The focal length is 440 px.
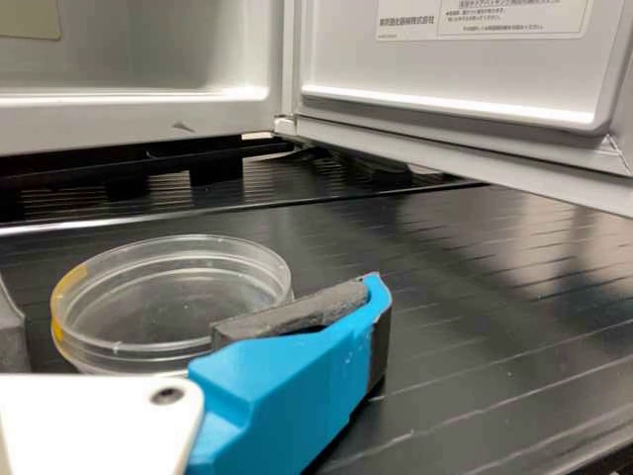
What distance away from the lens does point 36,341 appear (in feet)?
0.587

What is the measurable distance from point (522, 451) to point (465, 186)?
11.93 inches

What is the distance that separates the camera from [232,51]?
0.463 metres

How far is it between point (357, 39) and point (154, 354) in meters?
0.288

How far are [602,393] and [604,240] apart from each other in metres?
0.166

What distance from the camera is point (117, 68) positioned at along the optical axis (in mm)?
591

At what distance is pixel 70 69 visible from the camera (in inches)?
21.87

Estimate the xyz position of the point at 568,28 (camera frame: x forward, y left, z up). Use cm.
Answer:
(22.2, -12.7, 10.2)

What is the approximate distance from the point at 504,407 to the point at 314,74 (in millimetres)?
330

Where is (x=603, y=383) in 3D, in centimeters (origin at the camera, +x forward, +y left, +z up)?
(16.1, -10.5, -5.4)

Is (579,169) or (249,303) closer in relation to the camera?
(249,303)

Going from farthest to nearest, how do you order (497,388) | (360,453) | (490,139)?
(490,139) > (497,388) > (360,453)

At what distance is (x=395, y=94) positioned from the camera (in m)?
0.325

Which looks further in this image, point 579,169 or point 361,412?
point 579,169

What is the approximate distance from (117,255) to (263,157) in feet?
1.091

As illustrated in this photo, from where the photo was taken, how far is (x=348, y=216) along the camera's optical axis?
1.075 feet

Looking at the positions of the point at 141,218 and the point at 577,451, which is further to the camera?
the point at 141,218

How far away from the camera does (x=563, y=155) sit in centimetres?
23.5

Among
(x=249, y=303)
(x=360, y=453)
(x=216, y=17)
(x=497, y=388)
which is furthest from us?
(x=216, y=17)

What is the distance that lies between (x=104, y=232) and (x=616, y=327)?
0.940 feet

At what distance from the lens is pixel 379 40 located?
32.8 cm

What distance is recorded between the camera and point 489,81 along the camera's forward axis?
263 millimetres

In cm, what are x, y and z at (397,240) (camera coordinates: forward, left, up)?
(28.5, -5.4, -0.4)
